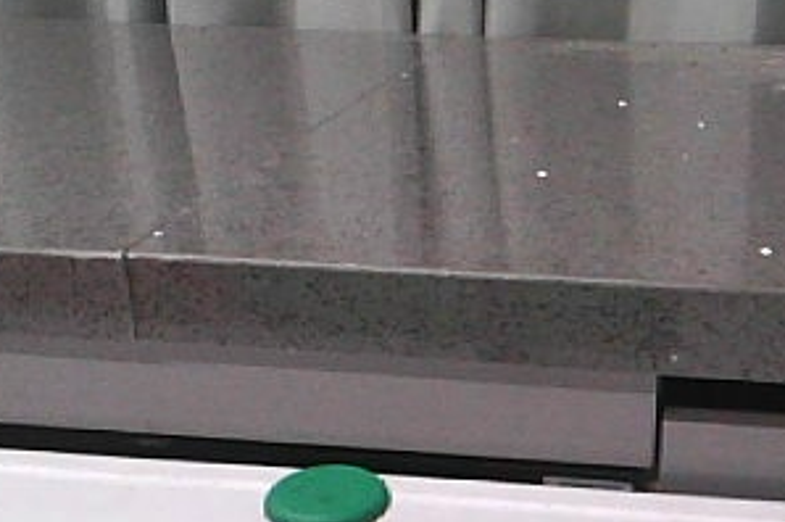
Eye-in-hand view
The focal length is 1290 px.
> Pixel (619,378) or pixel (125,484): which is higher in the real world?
pixel (619,378)
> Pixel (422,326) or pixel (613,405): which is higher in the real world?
pixel (422,326)
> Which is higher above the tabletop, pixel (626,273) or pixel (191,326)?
pixel (626,273)
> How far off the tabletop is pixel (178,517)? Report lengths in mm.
0 mm
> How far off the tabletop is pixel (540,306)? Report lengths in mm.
85 mm
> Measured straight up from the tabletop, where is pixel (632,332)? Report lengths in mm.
76 mm
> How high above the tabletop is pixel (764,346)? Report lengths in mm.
73 mm
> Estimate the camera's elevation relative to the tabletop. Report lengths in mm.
270 mm
